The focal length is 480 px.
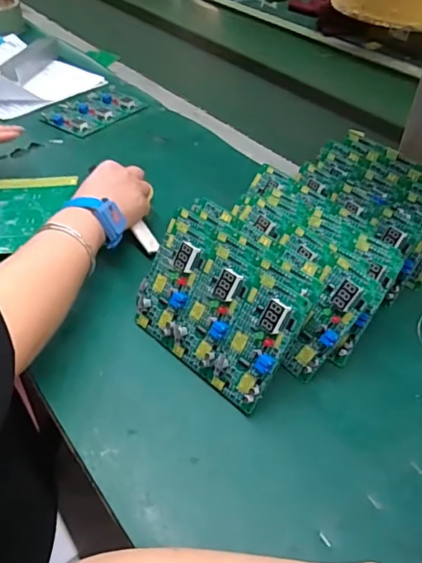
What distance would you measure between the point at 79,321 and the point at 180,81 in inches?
38.46

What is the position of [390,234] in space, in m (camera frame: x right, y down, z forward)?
(0.160, -0.041, 0.431)

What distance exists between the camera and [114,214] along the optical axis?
0.48 metres

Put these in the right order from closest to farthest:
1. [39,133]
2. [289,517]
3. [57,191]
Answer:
1. [289,517]
2. [57,191]
3. [39,133]

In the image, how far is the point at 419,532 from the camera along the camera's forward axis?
32.1cm

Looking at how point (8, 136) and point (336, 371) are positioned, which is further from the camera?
point (8, 136)

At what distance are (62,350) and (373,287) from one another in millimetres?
282

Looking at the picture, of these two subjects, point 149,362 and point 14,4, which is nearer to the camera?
point 149,362

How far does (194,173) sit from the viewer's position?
652 millimetres

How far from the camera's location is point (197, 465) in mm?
357

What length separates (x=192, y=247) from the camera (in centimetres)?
41.5

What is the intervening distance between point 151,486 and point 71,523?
0.26 meters

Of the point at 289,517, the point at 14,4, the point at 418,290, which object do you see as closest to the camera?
the point at 289,517

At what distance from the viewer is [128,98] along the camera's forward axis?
811 millimetres

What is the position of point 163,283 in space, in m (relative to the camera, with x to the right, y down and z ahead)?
(-0.044, 0.002, 0.443)

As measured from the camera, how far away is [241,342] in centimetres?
39.1

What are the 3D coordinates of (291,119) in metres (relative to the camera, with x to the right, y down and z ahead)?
(0.192, -0.383, 1.162)

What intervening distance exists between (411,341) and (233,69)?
39.30 inches

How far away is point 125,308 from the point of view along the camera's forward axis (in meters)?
0.48

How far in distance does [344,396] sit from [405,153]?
9.80 inches

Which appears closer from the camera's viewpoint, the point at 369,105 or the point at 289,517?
the point at 289,517

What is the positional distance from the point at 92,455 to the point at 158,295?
0.15 meters

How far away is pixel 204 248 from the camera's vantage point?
41.5 centimetres
